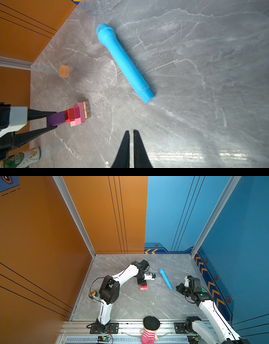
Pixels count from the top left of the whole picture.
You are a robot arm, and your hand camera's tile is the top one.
Which one is less deep in the scene, the surface at (x=222, y=69) or the surface at (x=88, y=149)? Use a full sentence.
Answer: Out of the surface at (x=222, y=69) and the surface at (x=88, y=149), closest to the camera is the surface at (x=222, y=69).
If I'm looking through this camera, how far away is the surface at (x=108, y=13) in mm? Use a full sentence.
Answer: Looking through the camera, the surface at (x=108, y=13) is about 308 millimetres away.
Is the surface at (x=240, y=52) out past 300 millimetres from the camera? Return a boolean.
Answer: False
